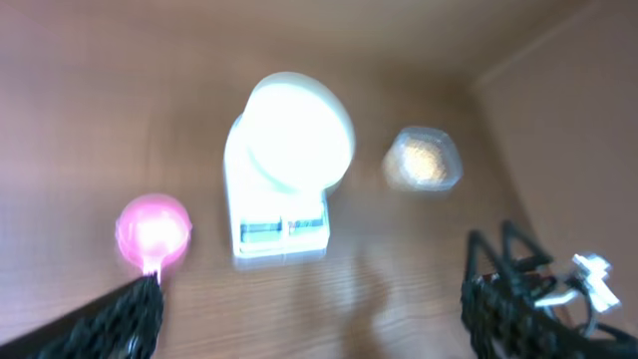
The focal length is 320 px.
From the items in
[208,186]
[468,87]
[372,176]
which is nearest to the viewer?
[208,186]

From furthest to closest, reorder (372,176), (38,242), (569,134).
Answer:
(569,134) > (372,176) > (38,242)

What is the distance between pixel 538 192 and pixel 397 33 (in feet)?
1.854

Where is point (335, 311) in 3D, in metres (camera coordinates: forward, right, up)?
(0.481, 0.023, -0.195)

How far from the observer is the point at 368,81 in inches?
28.05

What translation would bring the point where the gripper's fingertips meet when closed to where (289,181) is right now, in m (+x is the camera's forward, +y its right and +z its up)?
(0.312, -0.037, 0.032)

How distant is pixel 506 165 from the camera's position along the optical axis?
3.000 ft

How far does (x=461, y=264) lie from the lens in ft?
2.179

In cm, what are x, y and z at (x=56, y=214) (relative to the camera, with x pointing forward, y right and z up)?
(34.6, -28.5, -3.7)

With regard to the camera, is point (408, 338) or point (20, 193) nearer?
point (20, 193)

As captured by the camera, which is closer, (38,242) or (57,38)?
(38,242)

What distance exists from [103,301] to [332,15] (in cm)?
75.3

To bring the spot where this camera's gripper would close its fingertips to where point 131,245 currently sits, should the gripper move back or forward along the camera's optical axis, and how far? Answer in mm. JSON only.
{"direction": "forward", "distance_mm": 270}

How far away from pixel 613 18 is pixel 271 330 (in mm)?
1006

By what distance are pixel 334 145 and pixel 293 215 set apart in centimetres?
12.0

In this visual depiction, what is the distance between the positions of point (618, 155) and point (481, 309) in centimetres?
90.5

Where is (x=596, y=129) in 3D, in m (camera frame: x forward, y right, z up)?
(0.763, 0.660, 0.123)

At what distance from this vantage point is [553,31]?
0.844m

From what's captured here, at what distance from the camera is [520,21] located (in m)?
0.830

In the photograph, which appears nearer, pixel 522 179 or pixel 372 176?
pixel 372 176

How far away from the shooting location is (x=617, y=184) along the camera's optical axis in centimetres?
72.8

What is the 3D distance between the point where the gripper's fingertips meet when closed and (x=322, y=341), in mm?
408

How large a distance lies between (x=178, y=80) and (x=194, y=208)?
19.7 cm

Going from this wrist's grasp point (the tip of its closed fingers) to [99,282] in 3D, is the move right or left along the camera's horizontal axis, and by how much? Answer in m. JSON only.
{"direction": "left", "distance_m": 0.237}

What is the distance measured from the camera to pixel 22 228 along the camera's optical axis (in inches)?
12.92

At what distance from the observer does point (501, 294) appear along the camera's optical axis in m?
0.082

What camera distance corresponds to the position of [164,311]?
368mm
